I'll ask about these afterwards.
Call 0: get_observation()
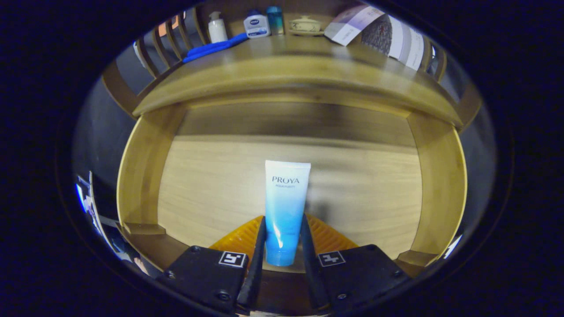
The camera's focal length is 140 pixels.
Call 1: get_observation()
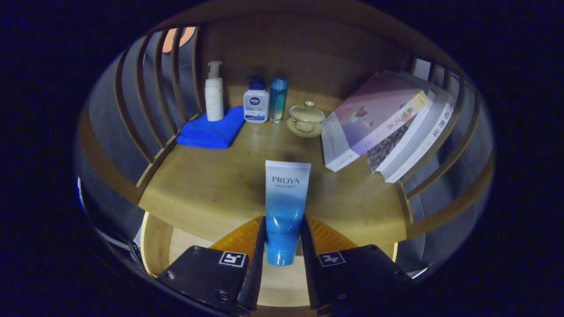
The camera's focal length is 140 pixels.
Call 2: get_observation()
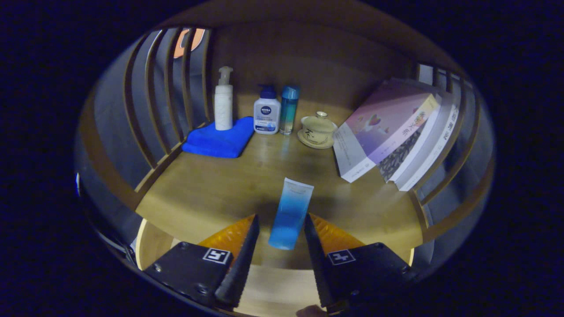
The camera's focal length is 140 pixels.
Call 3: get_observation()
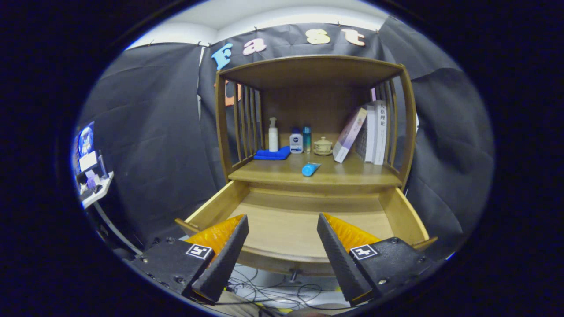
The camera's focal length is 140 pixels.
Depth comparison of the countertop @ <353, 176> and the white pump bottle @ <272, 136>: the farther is the white pump bottle.
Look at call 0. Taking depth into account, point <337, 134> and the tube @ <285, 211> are 143 mm apart.
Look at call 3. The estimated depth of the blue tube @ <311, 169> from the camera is 396 mm.
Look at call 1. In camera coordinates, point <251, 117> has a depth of 320 mm.
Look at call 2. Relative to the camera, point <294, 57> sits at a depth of 231 mm.
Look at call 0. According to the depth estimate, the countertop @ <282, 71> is 102 mm from the camera.
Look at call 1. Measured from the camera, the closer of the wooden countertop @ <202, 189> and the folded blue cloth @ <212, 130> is the wooden countertop.
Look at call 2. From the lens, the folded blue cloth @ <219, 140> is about 262 mm away.
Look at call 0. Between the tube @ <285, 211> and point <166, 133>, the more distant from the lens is point <166, 133>.
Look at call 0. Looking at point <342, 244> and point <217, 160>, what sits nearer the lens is point <342, 244>.
